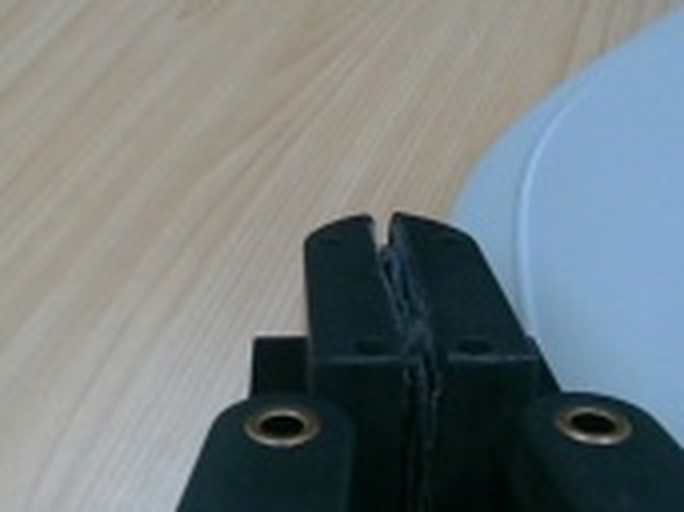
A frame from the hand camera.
### Answer this for the image: the spot at pixel column 358, row 50 closer to the camera than the spot at pixel column 138, row 362? Return a boolean.
false

### Let me know the depth of the spot at pixel column 526, row 34.
14 inches

### How far does the spot at pixel column 502, row 370 sit from the spot at pixel column 358, row 50?
11 inches

